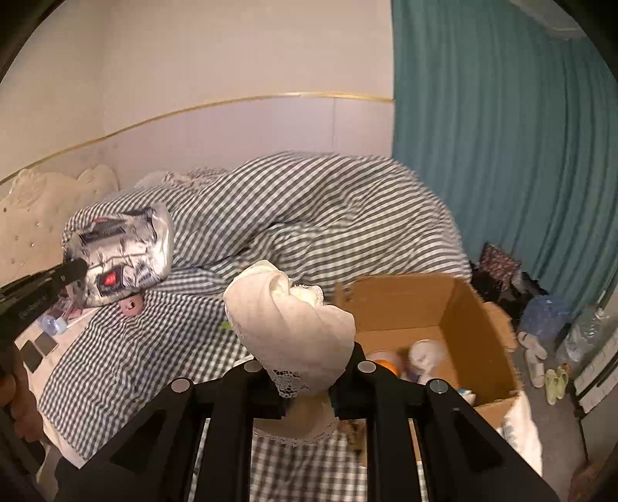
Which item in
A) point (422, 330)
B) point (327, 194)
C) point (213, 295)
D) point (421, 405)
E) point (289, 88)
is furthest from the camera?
point (289, 88)

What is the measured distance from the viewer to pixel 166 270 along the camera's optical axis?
0.171 meters

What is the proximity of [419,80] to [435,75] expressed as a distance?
124 millimetres

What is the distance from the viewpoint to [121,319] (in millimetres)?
518

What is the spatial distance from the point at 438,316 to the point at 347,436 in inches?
12.70

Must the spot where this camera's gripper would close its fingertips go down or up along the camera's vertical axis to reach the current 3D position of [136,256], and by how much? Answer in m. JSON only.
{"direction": "up", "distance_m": 0.039}

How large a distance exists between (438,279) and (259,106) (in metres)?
1.235

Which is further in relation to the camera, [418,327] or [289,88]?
[289,88]

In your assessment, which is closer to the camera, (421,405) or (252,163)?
(421,405)

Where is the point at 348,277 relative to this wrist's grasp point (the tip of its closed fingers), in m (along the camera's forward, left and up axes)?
(0.382, -0.085, -0.003)

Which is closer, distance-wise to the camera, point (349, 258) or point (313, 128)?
point (349, 258)

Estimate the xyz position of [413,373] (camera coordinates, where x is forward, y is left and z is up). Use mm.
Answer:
(341, -175, -192)

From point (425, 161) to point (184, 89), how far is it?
154.3 centimetres

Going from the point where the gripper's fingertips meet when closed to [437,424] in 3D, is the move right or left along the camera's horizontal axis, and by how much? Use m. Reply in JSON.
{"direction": "right", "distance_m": 0.034}

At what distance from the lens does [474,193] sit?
131.9cm

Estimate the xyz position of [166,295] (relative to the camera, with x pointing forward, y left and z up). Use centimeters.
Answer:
(60.4, 41.8, -10.6)

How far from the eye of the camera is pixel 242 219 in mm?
511

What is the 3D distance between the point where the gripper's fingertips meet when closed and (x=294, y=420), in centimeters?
5.4

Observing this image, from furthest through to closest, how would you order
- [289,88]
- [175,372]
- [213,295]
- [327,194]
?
1. [289,88]
2. [213,295]
3. [327,194]
4. [175,372]

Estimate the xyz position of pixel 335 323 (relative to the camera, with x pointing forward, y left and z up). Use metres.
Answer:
(0.080, -0.009, -0.022)

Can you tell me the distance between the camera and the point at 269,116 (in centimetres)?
113.2

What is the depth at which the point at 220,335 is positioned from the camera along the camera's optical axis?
50.3cm

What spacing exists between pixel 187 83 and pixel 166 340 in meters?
1.422

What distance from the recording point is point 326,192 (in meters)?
0.549

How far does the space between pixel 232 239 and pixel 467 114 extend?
4.983 feet

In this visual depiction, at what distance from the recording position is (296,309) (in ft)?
0.254

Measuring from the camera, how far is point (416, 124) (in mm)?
1124
